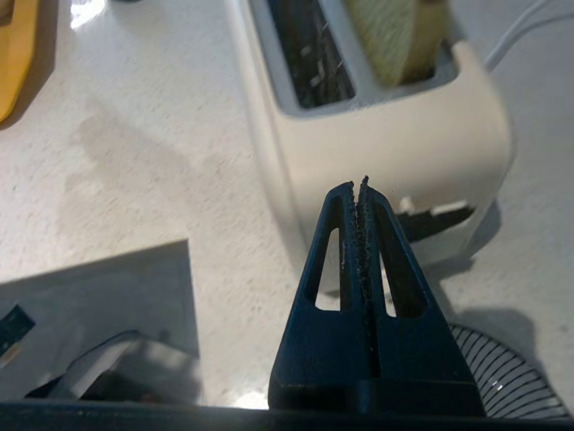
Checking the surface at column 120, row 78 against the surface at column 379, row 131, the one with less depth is the surface at column 379, row 131.
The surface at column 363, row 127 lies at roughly 7.2 in from the camera.
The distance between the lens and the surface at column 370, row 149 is 7.1 in.
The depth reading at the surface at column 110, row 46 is 18.4 in.
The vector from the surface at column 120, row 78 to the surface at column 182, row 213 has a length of 7.5 in.
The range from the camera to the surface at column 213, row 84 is 16.9 in.
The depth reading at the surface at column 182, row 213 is 14.8 in.
